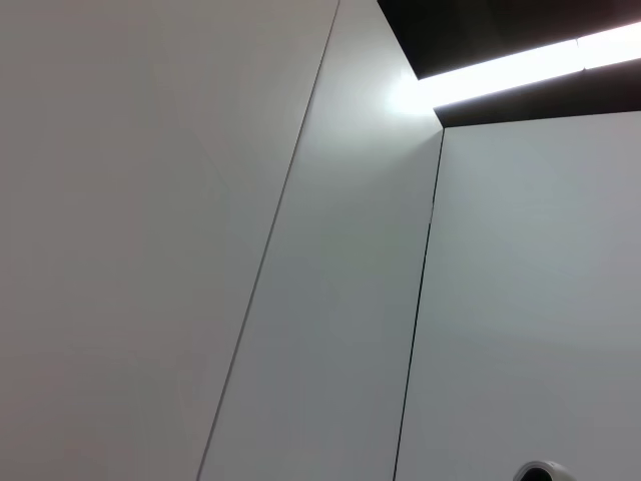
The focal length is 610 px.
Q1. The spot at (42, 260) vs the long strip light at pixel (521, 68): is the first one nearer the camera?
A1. Yep.

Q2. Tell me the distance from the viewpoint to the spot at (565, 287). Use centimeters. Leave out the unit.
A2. 93.2

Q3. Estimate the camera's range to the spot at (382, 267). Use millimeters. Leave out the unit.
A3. 912

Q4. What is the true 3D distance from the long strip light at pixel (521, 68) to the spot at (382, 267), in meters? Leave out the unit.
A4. 1.549

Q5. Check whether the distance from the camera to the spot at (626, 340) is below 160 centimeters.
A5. Yep.

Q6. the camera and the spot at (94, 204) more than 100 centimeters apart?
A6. Nope.

